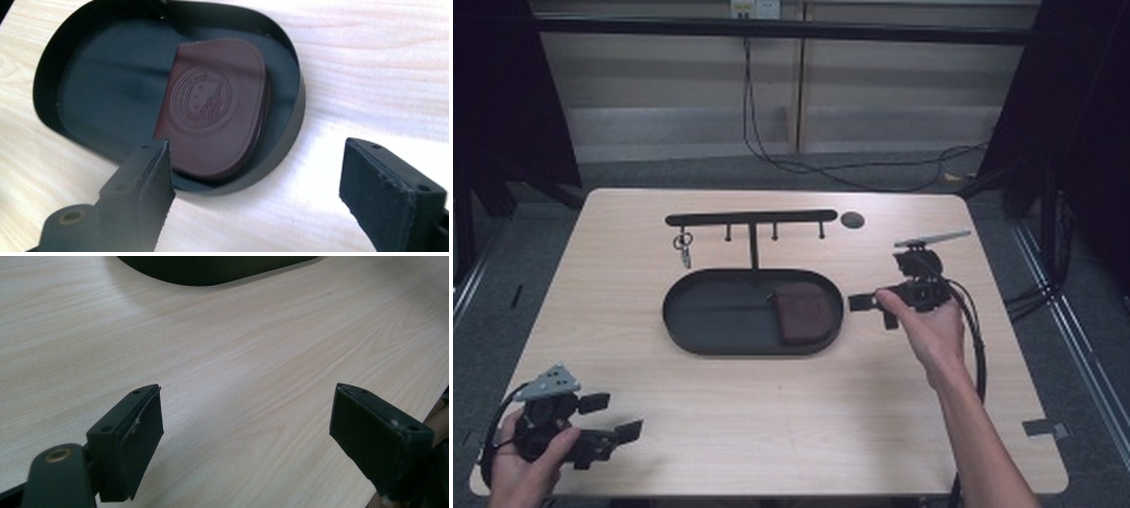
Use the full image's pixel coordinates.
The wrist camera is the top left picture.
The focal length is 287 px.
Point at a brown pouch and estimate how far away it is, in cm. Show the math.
Location: (214, 107)
Endpoints: (195, 179), (233, 39)
Span in the image = sqrt((233 - 195)^2 + (179 - 39)^2) = 145 px
Real span ≈ 11.0 cm
Distance = focal length * real span / span in the image = 287 * 11.0 / 145 = 21.8 cm
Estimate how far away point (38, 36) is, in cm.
38.9
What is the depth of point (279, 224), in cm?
19.7
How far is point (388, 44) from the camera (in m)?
0.20
